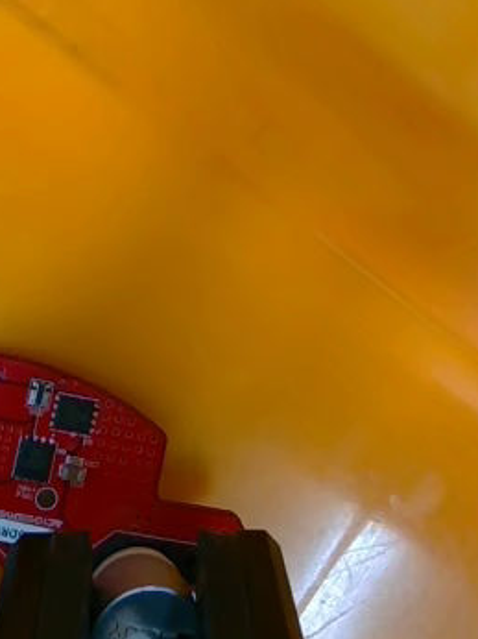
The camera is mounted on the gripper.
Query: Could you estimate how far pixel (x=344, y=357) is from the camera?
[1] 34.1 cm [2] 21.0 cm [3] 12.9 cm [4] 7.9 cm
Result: [3] 12.9 cm
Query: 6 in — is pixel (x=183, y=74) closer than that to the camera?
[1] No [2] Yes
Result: [2] Yes
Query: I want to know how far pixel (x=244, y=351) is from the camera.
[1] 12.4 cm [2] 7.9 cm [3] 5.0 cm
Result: [1] 12.4 cm
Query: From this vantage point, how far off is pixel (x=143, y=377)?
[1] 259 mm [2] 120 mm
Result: [2] 120 mm
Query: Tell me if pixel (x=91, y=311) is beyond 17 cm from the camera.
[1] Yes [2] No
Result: [2] No
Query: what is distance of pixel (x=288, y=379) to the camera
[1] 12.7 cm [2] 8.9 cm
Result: [1] 12.7 cm
